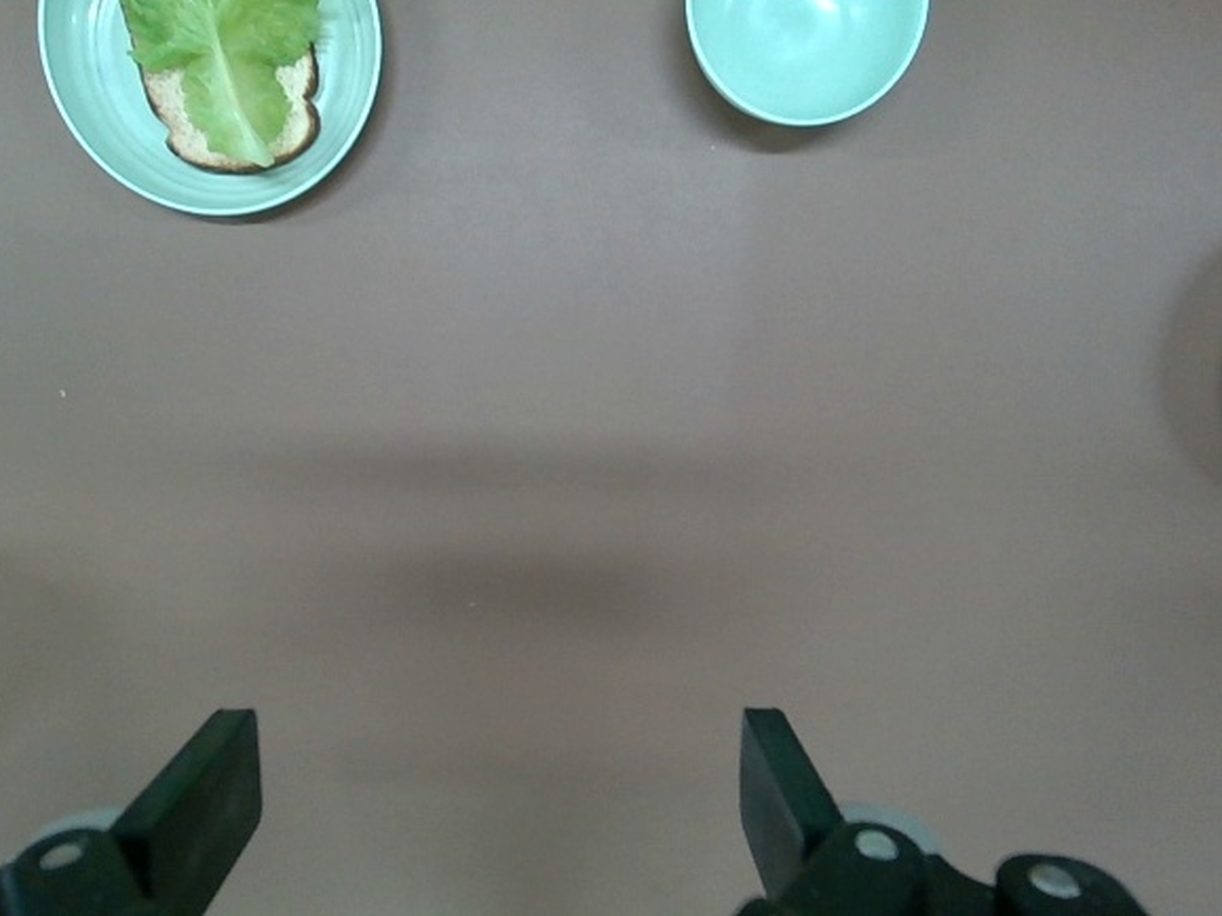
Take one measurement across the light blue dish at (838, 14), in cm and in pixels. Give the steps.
Real size: about 13.2 cm
Edge pixels: (686, 14), (925, 14)
Apparent size = 925 - 686 = 239 px
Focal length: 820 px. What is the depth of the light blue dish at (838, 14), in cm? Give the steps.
Depth = focal length * real size / apparent size = 820 * 13.2 / 239 = 45.3 cm
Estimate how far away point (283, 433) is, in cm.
53.7
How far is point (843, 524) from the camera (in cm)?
54.8
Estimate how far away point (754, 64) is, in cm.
48.9
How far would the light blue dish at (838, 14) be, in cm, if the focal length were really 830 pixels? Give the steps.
Depth = focal length * real size / apparent size = 830 * 13.2 / 239 = 45.8 cm
